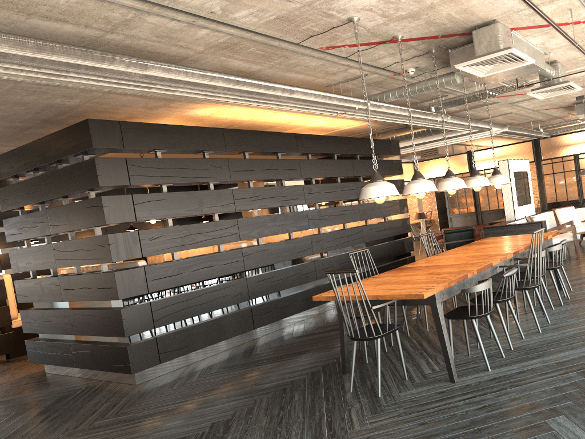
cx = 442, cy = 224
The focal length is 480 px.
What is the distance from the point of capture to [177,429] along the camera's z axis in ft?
12.0

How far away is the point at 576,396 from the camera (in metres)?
3.27

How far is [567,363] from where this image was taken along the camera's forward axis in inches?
153

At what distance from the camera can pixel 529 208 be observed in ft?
35.7

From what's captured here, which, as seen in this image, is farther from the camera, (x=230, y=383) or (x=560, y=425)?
(x=230, y=383)

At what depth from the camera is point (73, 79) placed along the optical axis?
3.53 m

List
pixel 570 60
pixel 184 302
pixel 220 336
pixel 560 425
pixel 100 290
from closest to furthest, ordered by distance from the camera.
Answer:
pixel 560 425 → pixel 100 290 → pixel 184 302 → pixel 220 336 → pixel 570 60

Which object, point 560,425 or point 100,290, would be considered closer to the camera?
point 560,425

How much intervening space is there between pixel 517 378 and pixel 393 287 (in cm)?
124

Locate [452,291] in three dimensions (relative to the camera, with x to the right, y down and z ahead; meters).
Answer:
(0.08, 0.57, 4.04)

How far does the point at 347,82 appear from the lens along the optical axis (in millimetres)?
5933

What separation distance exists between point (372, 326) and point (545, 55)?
4.18m

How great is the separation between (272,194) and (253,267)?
41.5 inches

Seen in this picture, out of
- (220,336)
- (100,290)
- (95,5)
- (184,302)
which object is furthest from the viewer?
(220,336)

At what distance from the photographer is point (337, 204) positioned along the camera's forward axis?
33.4 feet

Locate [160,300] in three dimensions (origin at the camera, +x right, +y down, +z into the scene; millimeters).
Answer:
(-3067, 831, 5154)

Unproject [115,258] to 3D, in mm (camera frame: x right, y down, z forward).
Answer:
(-3320, 342, 4810)

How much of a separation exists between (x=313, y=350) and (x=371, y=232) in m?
3.35

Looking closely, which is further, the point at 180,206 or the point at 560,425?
the point at 180,206

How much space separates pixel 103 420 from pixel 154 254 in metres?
1.75

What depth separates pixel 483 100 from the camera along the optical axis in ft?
27.5

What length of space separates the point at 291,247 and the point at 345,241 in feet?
3.84

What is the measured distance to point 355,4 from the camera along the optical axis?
3779mm
